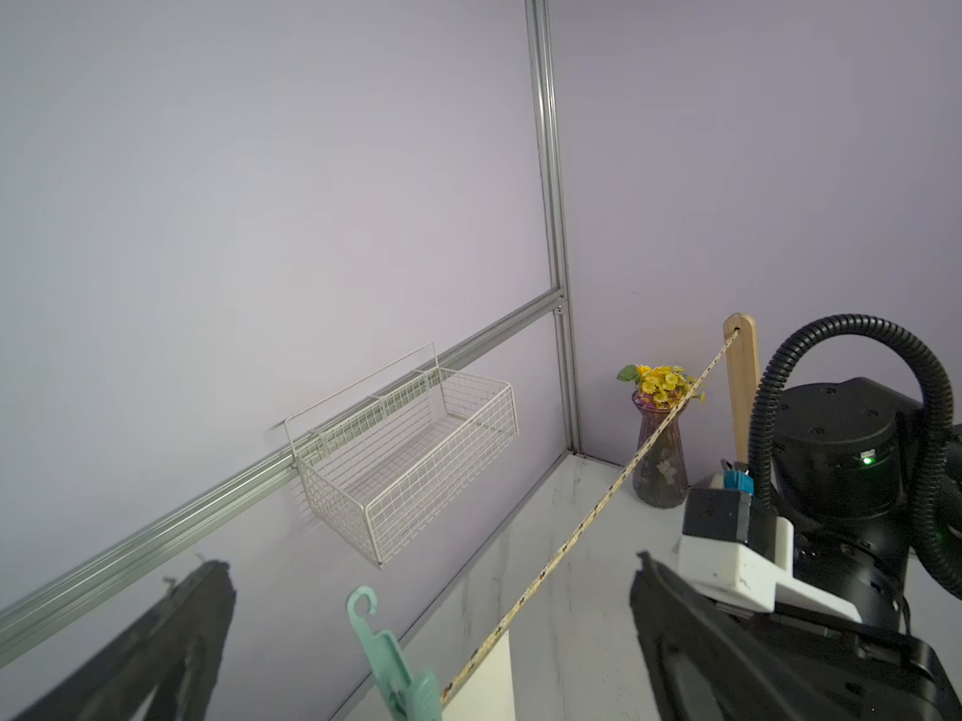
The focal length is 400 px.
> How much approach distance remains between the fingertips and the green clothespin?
approx. 2.4 cm
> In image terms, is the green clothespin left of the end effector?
yes
